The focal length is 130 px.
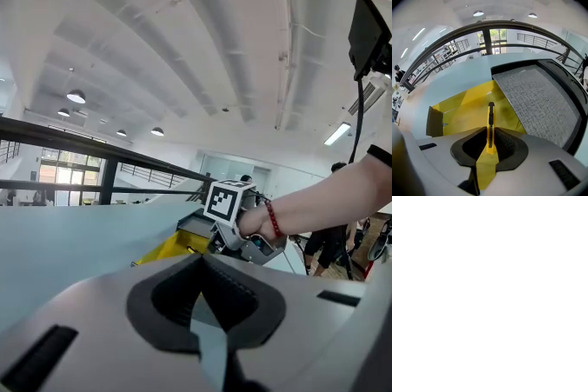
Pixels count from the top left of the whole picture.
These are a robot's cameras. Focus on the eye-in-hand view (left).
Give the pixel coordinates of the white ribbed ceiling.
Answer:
[183, 50]

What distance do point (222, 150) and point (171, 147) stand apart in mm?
2395

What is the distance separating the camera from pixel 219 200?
0.235 m

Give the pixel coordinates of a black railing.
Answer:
(53,137)

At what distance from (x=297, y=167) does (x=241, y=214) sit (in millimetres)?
5253

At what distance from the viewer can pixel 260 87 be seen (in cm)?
246.6

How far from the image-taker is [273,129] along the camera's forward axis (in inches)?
159.18

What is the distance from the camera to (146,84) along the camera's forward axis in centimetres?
331.3

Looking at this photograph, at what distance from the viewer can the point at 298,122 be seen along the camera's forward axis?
10.467 feet

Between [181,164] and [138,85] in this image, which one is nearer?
[138,85]

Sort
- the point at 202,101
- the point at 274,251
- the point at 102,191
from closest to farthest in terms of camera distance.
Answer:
1. the point at 274,251
2. the point at 102,191
3. the point at 202,101

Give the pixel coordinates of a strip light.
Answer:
[337,134]

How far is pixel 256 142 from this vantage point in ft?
14.475

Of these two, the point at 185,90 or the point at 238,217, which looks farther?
the point at 185,90

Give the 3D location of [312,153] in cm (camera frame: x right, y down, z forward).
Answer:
(415.0, -150.7, 359.9)

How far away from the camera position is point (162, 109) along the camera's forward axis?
466.4 cm

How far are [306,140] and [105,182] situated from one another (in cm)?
566.3

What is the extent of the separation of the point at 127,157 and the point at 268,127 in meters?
5.133

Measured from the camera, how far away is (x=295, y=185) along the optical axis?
4188 millimetres

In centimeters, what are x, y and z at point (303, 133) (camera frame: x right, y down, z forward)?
(382.0, -223.7, 361.0)
